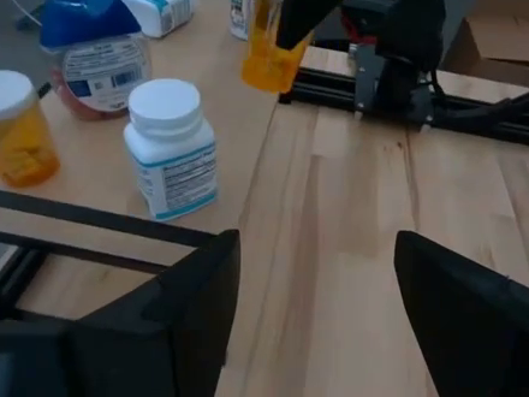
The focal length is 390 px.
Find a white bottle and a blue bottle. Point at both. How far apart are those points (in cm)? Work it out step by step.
White bottle: at (172, 144), depth ≈ 21.9 cm
Blue bottle: at (93, 53), depth ≈ 28.3 cm
Gap in the image plane ≈ 10.7 cm
Depth gap = 28.3 - 21.9 = 6.4 cm
Distance = sqrt(gap in the image plane^2 + depth gap^2) = sqrt(10.7^2 + 6.4^2) = 12.5 cm
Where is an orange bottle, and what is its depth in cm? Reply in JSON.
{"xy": [4, 126], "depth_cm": 23.0}
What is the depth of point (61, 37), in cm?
26.9
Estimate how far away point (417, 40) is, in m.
0.54
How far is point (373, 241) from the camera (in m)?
0.46
